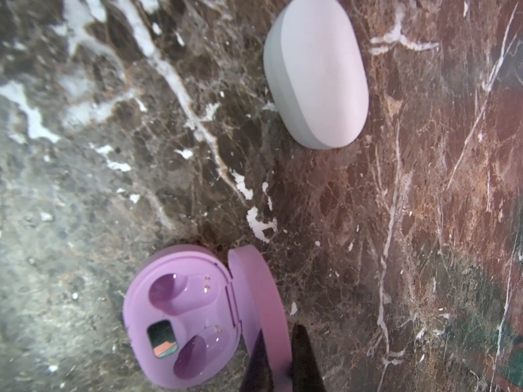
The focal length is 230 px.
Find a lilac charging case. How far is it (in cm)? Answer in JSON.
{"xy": [209, 304], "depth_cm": 9.5}
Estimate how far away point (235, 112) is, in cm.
10.6
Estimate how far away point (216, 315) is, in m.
0.097
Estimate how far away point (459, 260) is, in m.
0.233
